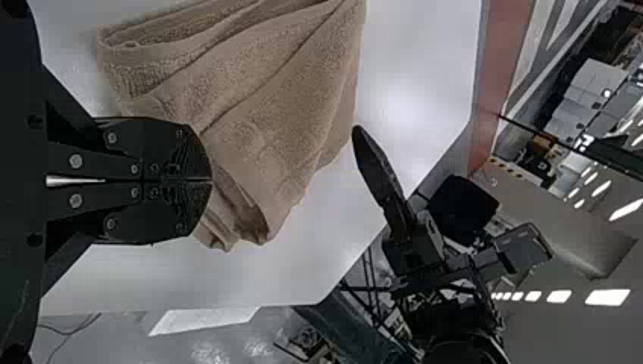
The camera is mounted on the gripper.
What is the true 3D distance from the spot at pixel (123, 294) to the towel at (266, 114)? It's about 218 mm.
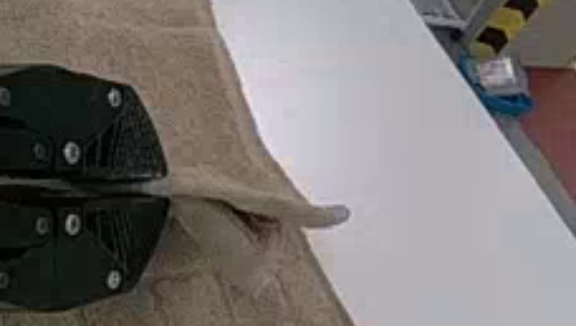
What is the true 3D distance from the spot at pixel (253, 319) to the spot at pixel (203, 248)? It's about 41 mm.
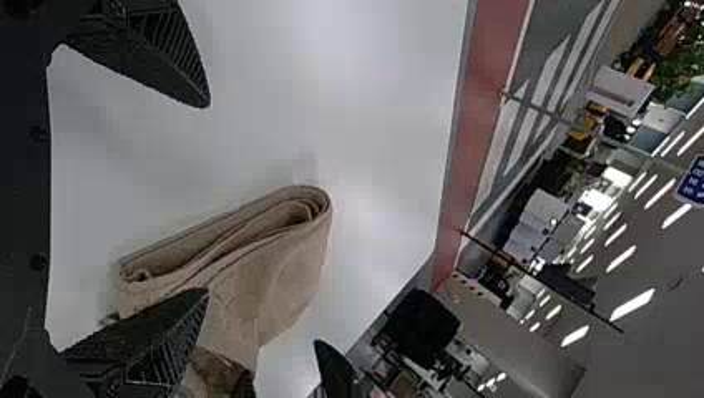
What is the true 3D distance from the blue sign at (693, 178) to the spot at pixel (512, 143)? It's about 2176 mm.
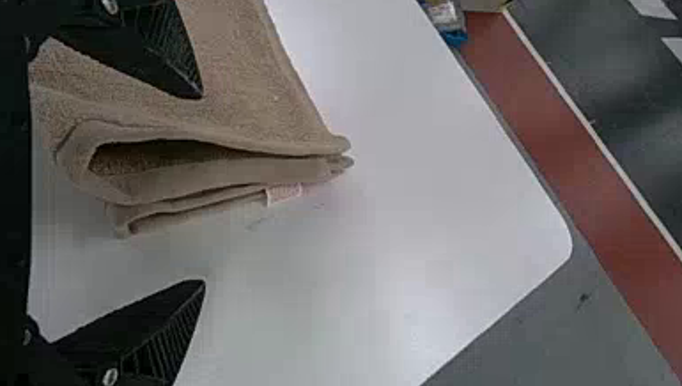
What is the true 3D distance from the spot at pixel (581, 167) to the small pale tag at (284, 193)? It's about 2439 mm.
